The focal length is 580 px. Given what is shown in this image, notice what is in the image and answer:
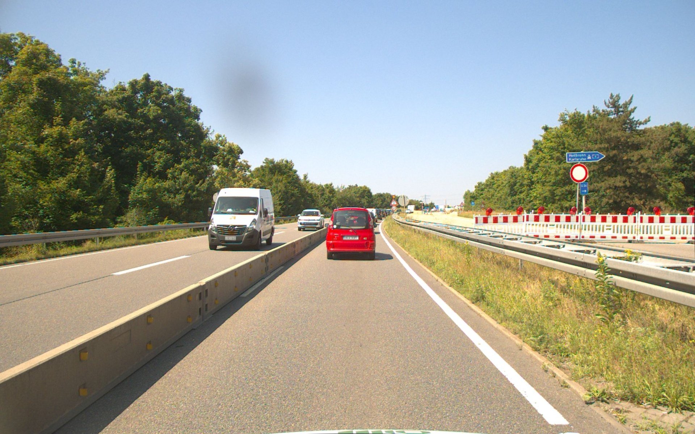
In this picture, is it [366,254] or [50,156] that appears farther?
[50,156]

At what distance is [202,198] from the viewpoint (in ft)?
154

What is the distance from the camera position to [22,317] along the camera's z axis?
837cm

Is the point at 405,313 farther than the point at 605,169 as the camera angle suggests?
No

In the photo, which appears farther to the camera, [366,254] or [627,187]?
[627,187]

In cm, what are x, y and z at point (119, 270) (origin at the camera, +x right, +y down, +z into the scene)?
(-596, 139, 1489)

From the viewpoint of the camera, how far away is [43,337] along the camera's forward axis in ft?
23.1

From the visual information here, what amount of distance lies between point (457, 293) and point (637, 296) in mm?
4112

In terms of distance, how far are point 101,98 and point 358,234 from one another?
34.6m

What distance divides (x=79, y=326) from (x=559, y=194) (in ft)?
192

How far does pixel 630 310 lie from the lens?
7.04 meters

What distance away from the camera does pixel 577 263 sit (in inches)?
319

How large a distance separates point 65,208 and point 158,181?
59.2 feet

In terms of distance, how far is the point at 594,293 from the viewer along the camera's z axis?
781 cm

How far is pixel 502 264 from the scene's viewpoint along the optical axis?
1243 cm

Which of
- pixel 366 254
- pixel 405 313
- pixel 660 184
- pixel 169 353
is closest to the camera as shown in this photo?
pixel 169 353

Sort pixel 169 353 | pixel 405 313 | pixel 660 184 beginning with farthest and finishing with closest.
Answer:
pixel 660 184, pixel 405 313, pixel 169 353

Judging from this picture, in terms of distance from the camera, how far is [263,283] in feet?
41.5

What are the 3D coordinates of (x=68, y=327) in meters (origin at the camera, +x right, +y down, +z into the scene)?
(-3.76, 1.43, 7.74)

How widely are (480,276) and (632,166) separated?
49.2 m

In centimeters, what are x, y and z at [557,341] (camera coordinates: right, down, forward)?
(222, 132, 634)

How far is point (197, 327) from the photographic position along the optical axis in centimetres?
770

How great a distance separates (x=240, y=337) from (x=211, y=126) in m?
56.8
